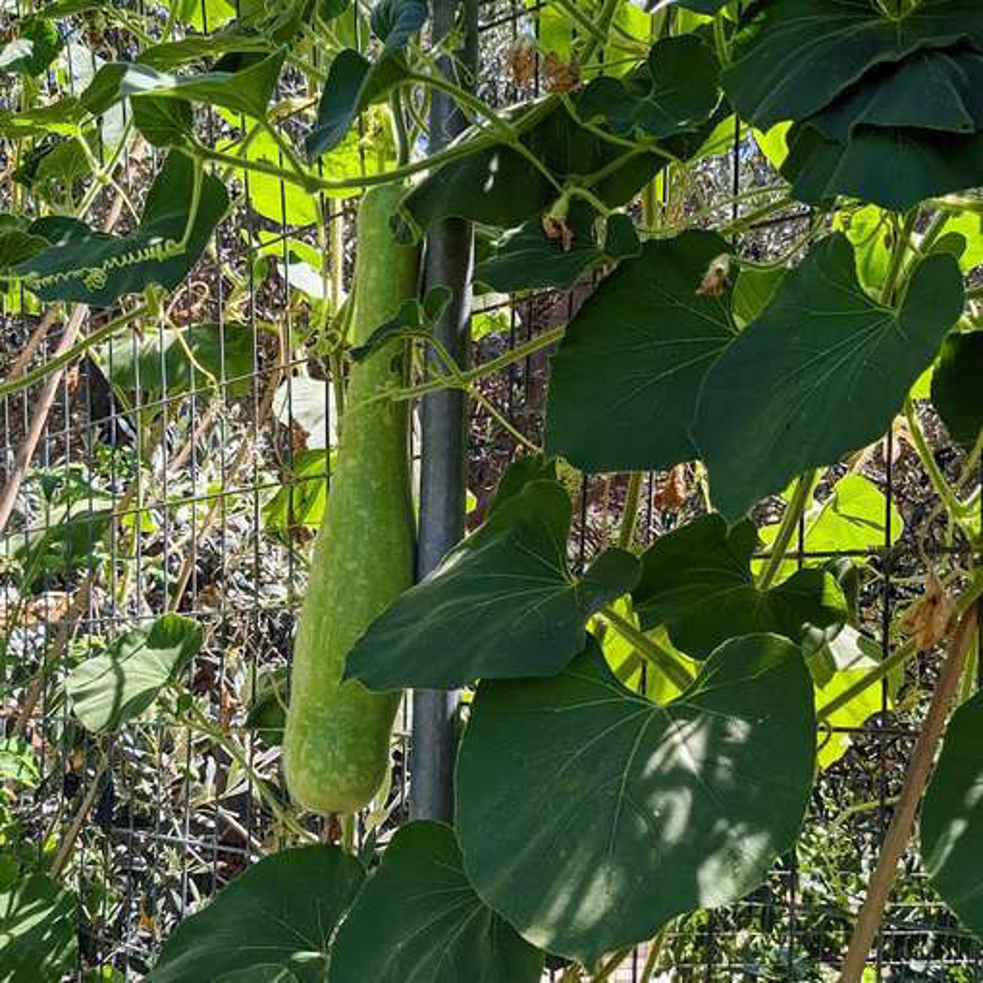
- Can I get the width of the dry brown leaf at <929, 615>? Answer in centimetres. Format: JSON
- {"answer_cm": 3.0}
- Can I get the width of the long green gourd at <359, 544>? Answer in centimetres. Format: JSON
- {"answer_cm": 7.5}
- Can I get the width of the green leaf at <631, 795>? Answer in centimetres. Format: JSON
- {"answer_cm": 23.3}
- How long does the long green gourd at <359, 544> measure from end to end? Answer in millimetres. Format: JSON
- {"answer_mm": 506}
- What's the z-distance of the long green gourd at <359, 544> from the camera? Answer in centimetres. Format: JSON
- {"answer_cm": 178.0}
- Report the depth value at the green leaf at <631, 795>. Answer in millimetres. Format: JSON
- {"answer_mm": 1372}
